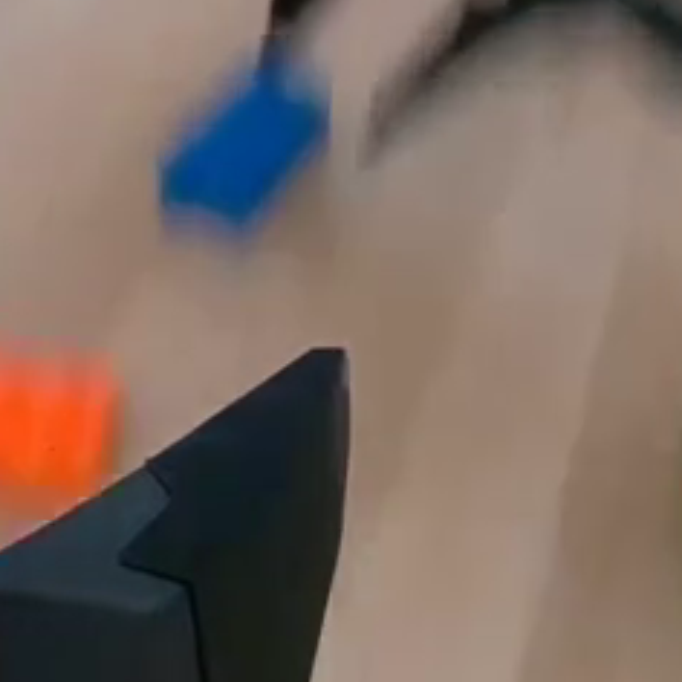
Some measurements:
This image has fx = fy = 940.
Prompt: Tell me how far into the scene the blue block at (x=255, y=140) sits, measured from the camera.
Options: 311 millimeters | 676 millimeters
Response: 311 millimeters

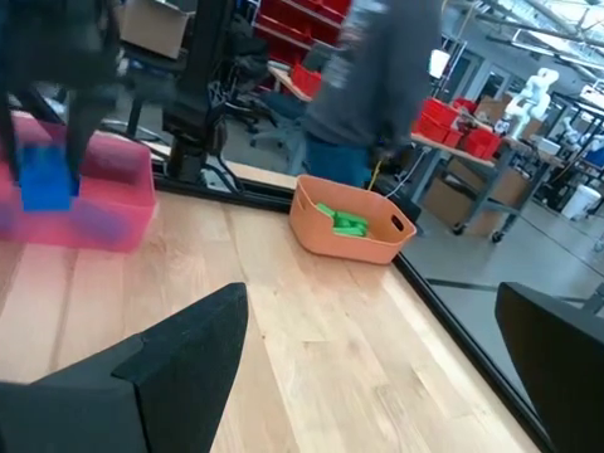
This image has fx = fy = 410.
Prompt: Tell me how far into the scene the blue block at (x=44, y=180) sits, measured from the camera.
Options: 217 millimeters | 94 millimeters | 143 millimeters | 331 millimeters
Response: 331 millimeters

